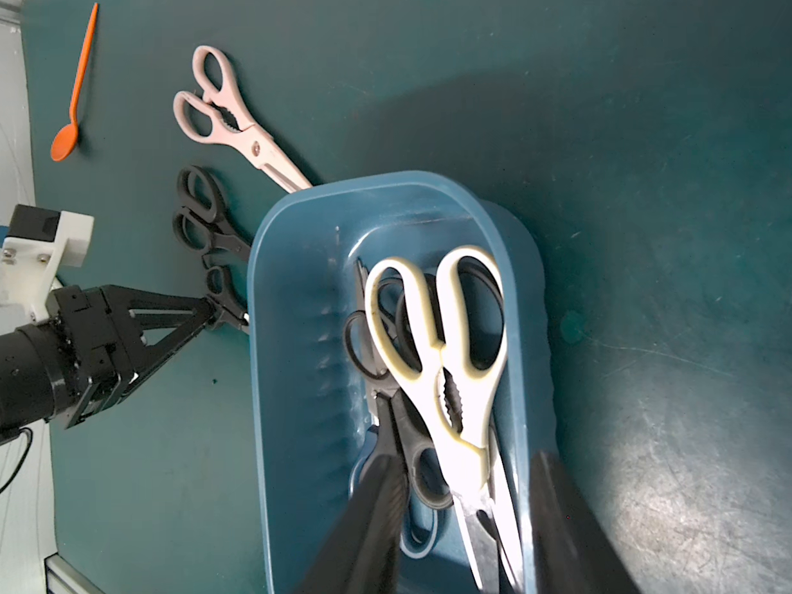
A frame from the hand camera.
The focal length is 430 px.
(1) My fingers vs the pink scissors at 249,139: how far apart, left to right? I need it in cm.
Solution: left by 15.4
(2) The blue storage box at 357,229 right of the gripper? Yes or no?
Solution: No.
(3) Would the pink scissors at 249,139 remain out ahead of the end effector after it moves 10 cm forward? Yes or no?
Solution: Yes.
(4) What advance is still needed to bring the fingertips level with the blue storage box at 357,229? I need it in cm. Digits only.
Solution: 19.1
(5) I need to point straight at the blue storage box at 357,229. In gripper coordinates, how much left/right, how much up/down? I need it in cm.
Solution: left by 6.0; down by 3.1
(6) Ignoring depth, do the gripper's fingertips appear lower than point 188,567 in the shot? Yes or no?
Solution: No.
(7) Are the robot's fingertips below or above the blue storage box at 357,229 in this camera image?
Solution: Below.
